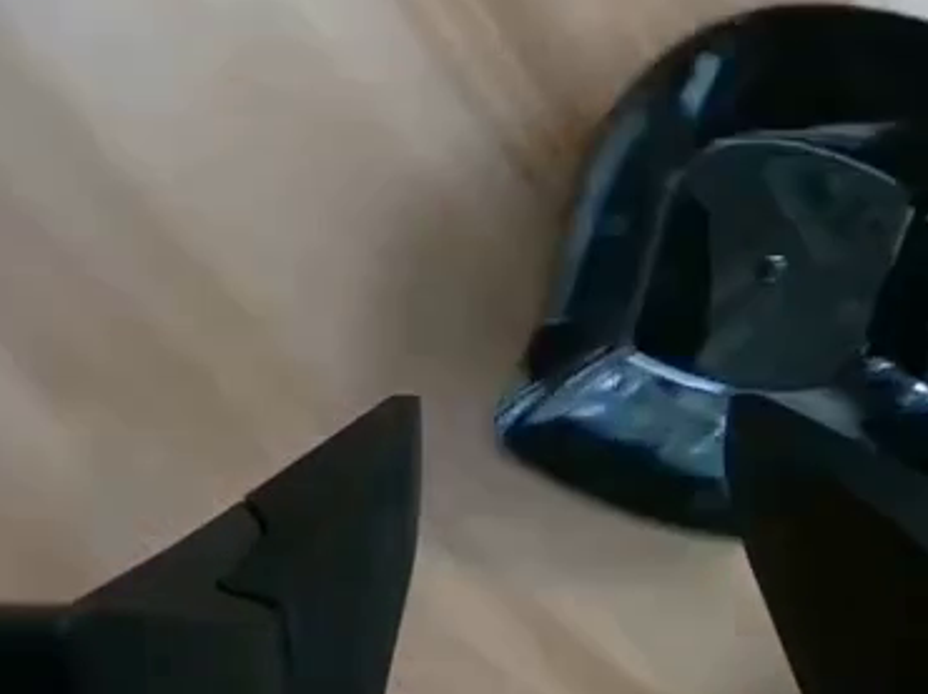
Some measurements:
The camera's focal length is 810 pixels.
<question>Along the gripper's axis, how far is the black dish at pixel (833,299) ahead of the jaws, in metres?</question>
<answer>Estimated 0.032 metres.</answer>
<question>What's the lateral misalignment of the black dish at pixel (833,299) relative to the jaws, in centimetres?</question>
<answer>About 4.4 centimetres to the right.</answer>
